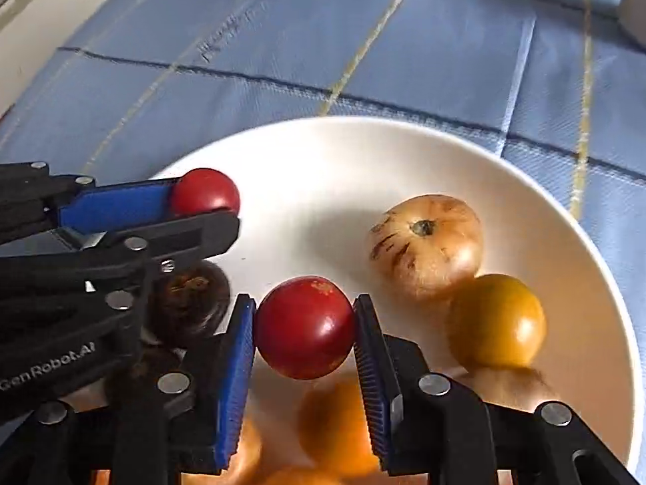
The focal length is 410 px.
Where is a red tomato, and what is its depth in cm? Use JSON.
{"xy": [304, 321], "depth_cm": 11.0}
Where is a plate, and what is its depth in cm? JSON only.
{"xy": [315, 183], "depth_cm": 19.9}
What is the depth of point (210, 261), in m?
0.182
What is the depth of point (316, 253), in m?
0.189
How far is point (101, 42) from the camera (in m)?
0.393
